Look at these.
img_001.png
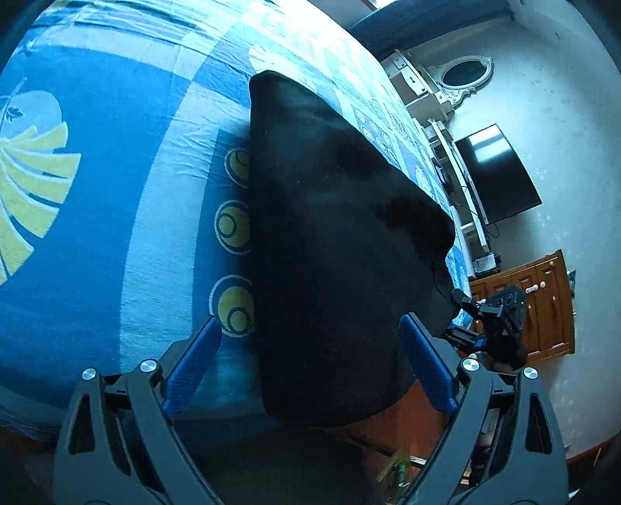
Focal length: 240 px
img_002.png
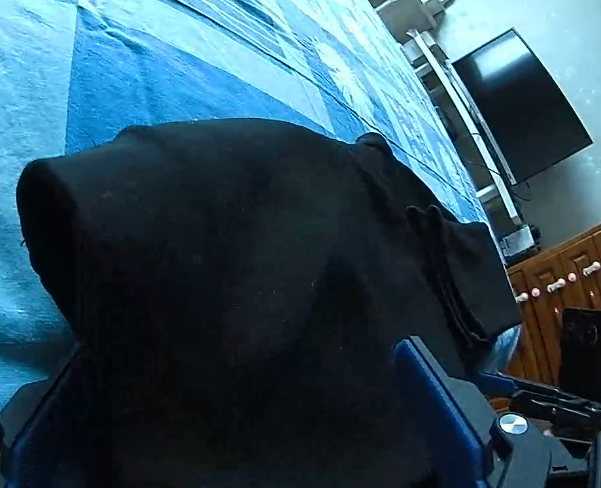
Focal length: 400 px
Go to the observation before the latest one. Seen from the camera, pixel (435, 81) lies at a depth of 79.0 in.
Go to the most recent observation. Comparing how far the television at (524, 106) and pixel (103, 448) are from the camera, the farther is the television at (524, 106).
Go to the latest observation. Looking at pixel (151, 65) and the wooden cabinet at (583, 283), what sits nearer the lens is pixel (151, 65).
